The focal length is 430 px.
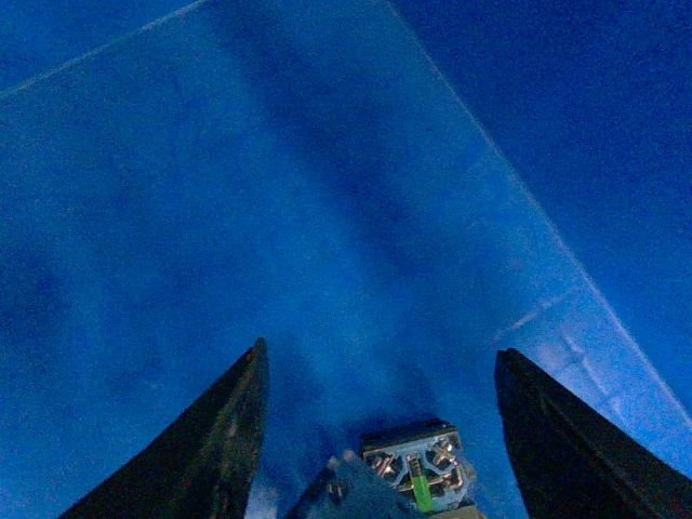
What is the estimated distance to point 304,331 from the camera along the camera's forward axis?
0.173 metres

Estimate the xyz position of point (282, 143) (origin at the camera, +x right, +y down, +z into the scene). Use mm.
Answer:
(-28, -54, 192)

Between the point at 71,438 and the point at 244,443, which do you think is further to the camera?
the point at 71,438

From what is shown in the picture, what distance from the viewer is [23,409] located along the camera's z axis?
0.165m

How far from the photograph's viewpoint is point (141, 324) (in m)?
0.175

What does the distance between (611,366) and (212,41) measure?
0.227m

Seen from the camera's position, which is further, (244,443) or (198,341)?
(198,341)

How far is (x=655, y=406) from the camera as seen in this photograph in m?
0.169

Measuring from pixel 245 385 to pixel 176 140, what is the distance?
0.146 metres

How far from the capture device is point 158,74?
19.9 centimetres

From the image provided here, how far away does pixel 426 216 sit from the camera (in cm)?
18.5

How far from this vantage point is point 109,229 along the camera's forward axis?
0.603 ft

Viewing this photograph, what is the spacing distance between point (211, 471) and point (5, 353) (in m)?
0.149

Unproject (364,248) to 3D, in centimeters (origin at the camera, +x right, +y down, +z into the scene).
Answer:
(0.8, -0.7, 18.1)

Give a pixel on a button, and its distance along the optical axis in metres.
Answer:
(417,467), 0.145 metres

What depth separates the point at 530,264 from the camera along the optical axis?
0.181 meters

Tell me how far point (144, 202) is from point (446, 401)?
0.494 feet
